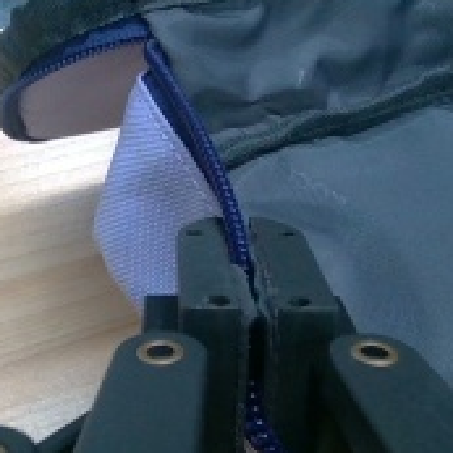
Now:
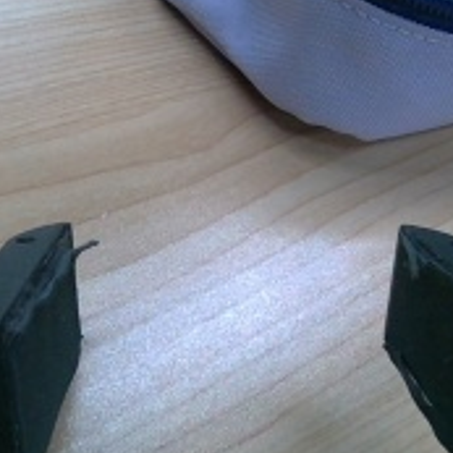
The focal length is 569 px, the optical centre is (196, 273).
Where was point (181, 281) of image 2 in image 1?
out of view
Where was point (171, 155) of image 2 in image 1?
out of view
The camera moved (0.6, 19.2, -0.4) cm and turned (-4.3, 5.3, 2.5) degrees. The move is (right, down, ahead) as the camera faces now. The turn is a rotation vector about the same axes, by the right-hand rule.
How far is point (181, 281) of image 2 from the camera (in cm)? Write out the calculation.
Same point in image 1: out of view, so can't triangulate
Estimated depth ≈ 12.5 cm
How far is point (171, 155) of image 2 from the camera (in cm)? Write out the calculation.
Same point in image 1: out of view, so can't triangulate
Estimated depth ≈ 14.2 cm
